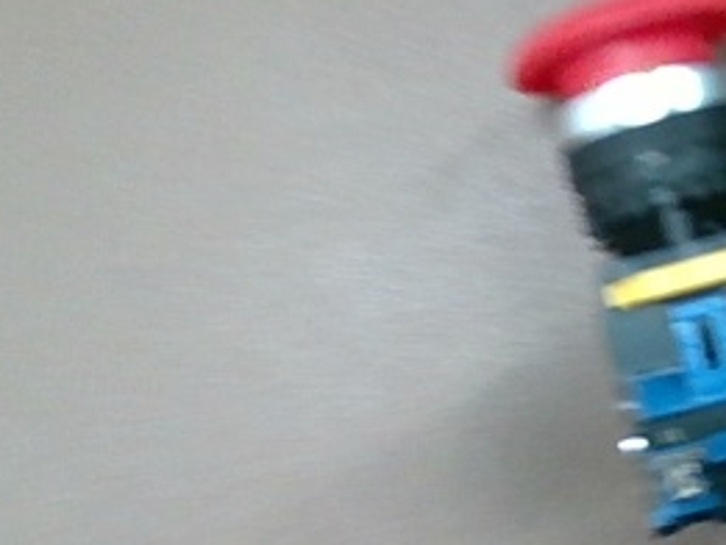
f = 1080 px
1. Judging from the image, how far is the point at (x=137, y=376) from the red button located at (x=682, y=246) in inches? Format: JSON
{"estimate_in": 4.3}
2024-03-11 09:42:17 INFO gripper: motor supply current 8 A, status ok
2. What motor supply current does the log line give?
8 A
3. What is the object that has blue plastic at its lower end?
It is a push button with a red mushroom-shaped head, like an emergency stop.
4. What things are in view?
A push button with a red head, partly cut off by the edge of the photo, and a plain grey surface.
5. So how far away from us is the point at (x=168, y=20) in this picture in inches? Format: JSON
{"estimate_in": 8.2}
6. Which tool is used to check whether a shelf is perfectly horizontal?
A spirit level
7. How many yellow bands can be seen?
There is one yellow band.
8. What's the distance from my viewpoint to the red button located at (x=682, y=246) in inches? Format: JSON
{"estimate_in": 5.8}
9. does the camera sit more than 10 inches from the point at (x=98, y=462)
Format: JSON
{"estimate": false}
